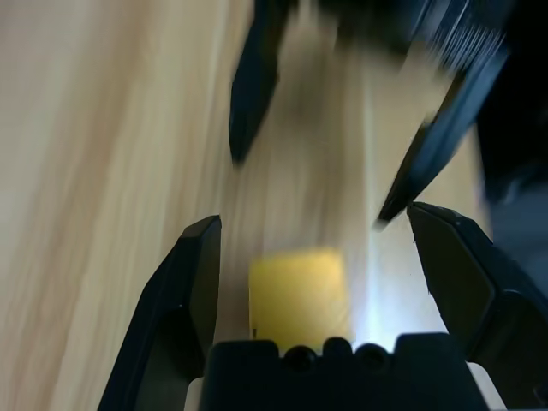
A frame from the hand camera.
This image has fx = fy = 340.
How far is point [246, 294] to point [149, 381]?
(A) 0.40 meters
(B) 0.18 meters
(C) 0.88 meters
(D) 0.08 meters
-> B
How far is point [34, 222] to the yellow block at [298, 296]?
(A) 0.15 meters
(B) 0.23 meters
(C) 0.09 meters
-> B
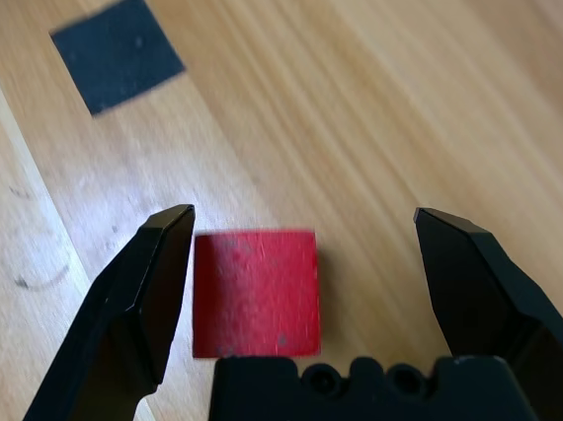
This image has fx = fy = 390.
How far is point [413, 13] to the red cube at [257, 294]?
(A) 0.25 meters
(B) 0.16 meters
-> B
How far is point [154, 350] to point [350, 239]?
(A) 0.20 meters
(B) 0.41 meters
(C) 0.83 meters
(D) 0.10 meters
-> D
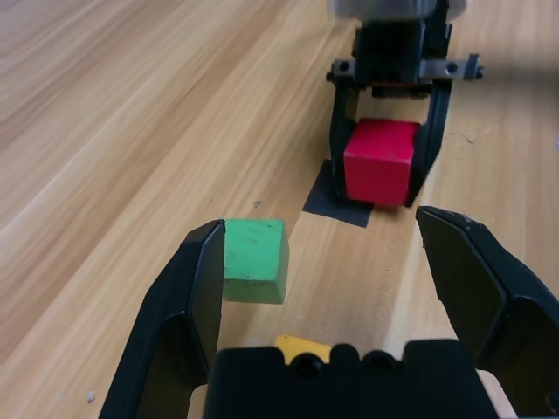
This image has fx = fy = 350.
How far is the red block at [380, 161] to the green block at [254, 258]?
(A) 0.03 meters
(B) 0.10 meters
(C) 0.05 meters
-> B
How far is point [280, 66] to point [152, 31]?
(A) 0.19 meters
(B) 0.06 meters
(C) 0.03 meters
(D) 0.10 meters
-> A
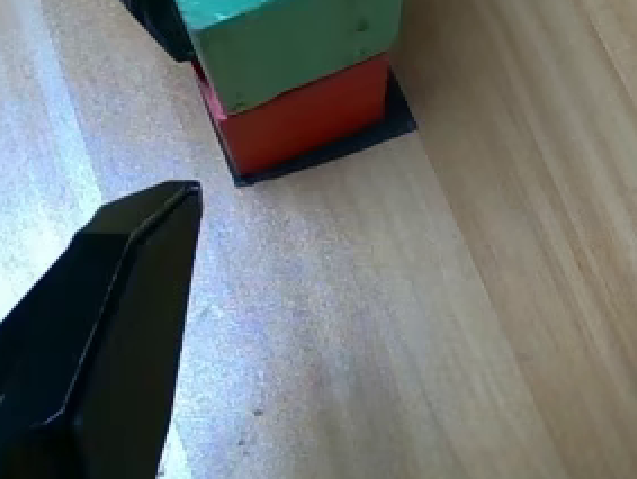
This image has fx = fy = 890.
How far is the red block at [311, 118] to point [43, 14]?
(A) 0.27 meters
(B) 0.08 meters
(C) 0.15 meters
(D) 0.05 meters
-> B
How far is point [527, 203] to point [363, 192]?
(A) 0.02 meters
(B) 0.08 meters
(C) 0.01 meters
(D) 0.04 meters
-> D
